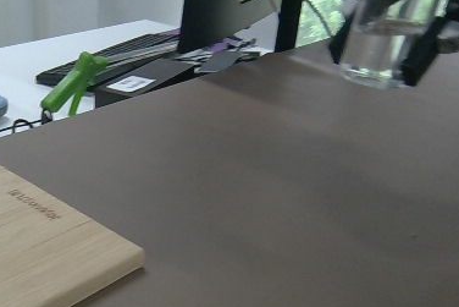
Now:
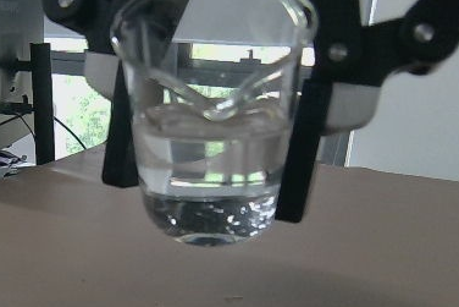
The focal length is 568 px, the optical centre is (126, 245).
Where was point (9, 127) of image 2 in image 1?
[252, 5]
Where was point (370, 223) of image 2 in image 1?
out of view
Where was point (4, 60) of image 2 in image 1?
out of view
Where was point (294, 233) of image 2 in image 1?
out of view
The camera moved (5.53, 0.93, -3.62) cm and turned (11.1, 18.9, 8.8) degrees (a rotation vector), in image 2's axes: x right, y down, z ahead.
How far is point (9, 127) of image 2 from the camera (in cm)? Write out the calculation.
Match in image 1: (252, 5)
Lens distortion: small
Without the rotation = (252, 5) rotated by (-11.1, -18.9, -8.8) degrees = (33, 127)
Disparity in x = 33 - 9 = 24 px
Pixels from centre = 33 - 126 = -93 px
Depth = (focal length · move right - pixels from centre · move ahead) / disparity = (568 · 5.53 - (-93) · (-3.62)) / 24 = (3141.04 - 336.66) / 24 = 2804.38 / 24 = 116.8 cm
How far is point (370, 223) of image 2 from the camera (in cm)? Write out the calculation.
Match in image 1: out of view, so can't triangulate
Depth ≈ 87.9 cm
